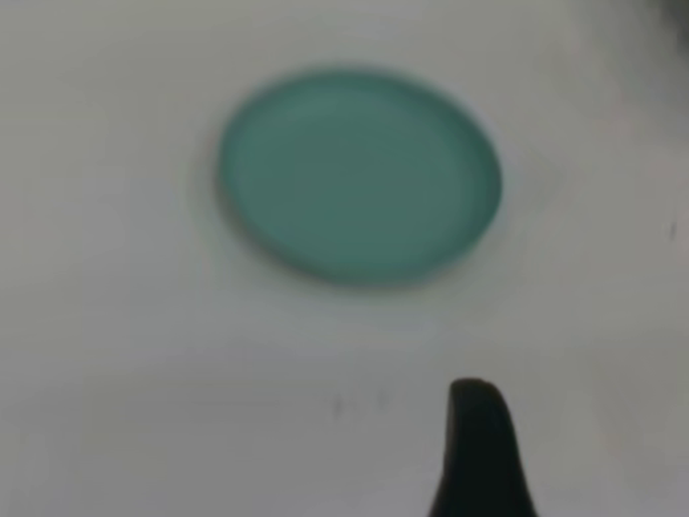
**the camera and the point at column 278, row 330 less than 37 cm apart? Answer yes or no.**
No

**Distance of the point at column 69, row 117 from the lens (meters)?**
0.574 m

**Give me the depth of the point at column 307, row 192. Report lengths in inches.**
21.9 in

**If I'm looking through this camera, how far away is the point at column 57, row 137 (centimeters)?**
56.3 cm

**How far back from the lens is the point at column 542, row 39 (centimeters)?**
68.4 cm

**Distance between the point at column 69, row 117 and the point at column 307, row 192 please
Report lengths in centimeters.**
17.6 cm

